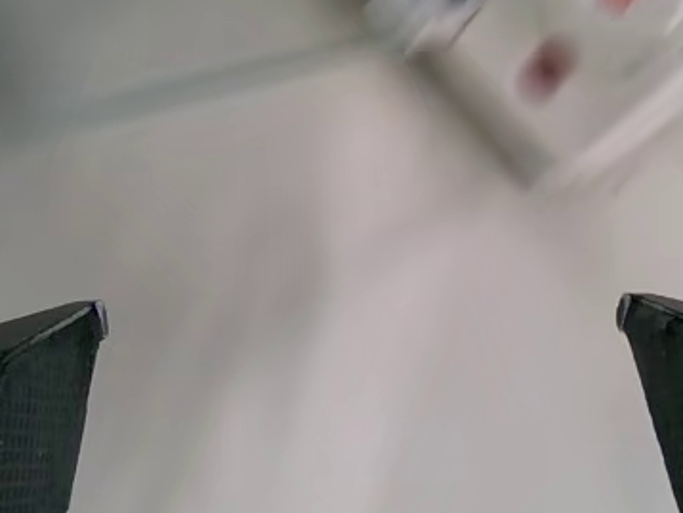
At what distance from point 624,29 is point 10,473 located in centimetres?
19.3

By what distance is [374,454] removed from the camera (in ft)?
0.588

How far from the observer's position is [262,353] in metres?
0.180

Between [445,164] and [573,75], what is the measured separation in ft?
0.179

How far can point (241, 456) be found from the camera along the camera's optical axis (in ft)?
0.529

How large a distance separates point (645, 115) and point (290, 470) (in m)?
0.148

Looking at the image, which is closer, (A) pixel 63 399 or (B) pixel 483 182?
(A) pixel 63 399

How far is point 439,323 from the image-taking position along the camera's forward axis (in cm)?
21.5

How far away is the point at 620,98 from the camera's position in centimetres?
22.0

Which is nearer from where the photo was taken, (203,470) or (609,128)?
(203,470)

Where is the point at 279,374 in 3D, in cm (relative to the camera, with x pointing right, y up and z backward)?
(-1.5, -2.8, -17.9)

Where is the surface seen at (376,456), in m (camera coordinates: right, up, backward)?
(0.008, -0.048, -0.179)

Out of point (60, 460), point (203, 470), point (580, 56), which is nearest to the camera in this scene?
point (60, 460)

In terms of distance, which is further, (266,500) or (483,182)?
(483,182)

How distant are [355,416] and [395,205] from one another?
7.8 centimetres

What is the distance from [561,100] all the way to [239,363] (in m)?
0.124

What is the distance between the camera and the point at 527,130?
233 mm

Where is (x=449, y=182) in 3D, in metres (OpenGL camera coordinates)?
(0.036, 0.025, -0.254)

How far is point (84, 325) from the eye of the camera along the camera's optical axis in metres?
0.094

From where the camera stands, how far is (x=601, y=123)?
225 millimetres

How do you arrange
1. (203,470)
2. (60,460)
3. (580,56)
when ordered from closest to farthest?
(60,460)
(203,470)
(580,56)

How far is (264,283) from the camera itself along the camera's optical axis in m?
0.193

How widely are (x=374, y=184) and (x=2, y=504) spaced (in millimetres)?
179
